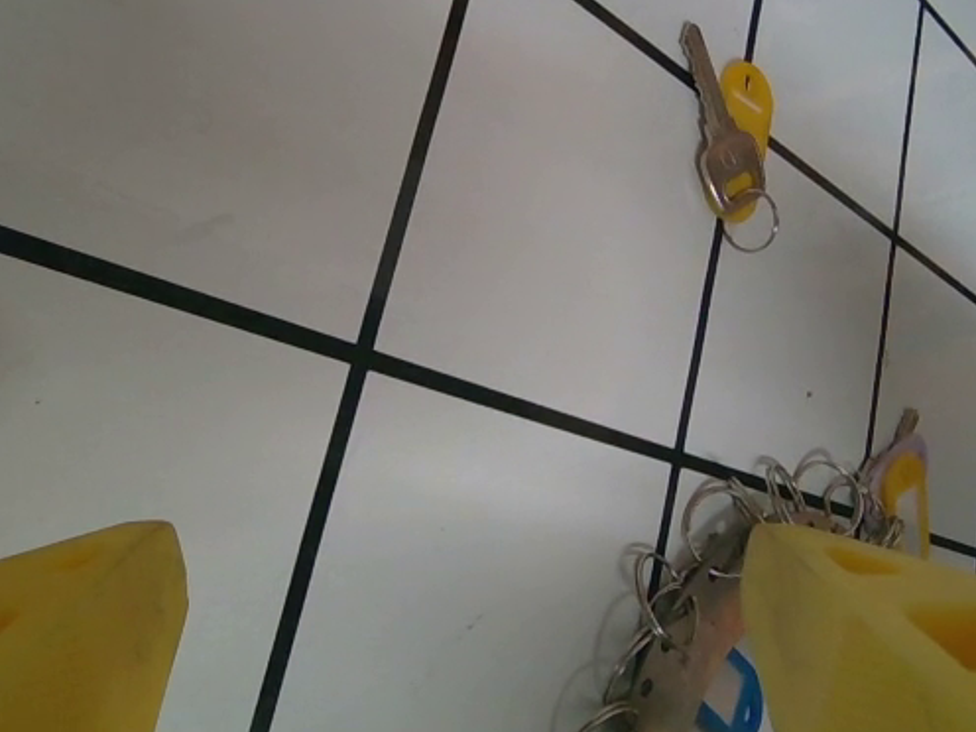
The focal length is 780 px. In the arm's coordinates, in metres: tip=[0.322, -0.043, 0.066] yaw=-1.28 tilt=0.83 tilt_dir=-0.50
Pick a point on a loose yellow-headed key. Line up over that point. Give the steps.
Loose yellow-headed key: at (736, 130)
Going straight down, the gripper lands at: (267, 488)
Error right in the picture ≈ 0.135 m
Error up in the picture ≈ 0.085 m
Picture right, in the arm's axes = (cos(yaw), sin(yaw)) = (cos(-1.28), sin(-1.28)) = (0.287, -0.958)
Picture up, in the arm's axes = (-sin(yaw), cos(yaw)) = (0.958, 0.287)
Move = error right · picture right + error up · picture up = 0.135 · (0.287, -0.958) + 0.085 · (0.958, 0.287) = (0.120, -0.105) m
Target = tip + move = (0.322, -0.043) + (0.120, -0.105) = (0.442, -0.148) m
Length of the move = √(0.120² + (-0.105)²) = 0.159 m
Already lined up (within 0.02 m)? 0.159 ≥ 0.02, so no
